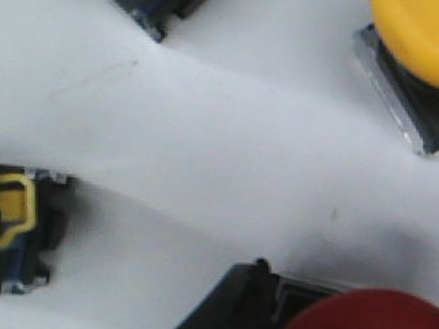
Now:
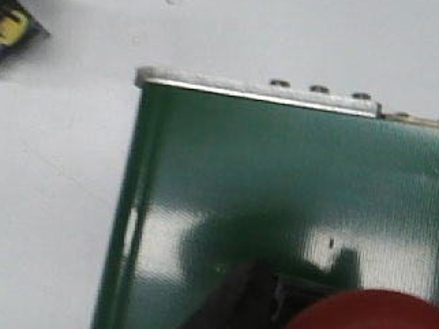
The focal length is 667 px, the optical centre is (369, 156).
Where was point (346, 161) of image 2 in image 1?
out of view
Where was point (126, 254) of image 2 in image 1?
out of view
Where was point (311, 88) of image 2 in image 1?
out of view
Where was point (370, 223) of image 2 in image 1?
out of view
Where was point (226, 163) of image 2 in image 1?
out of view
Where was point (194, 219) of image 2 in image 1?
out of view
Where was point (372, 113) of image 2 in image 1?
out of view
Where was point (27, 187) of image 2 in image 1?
out of view
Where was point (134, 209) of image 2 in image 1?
out of view
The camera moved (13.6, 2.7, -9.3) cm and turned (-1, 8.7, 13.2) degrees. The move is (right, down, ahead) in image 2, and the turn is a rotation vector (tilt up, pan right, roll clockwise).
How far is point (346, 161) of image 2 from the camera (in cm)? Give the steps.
Match in image 1: out of view, so can't triangulate
Depth ≈ 22.0 cm
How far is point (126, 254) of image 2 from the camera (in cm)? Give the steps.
Match in image 1: out of view, so can't triangulate
Depth ≈ 20.8 cm
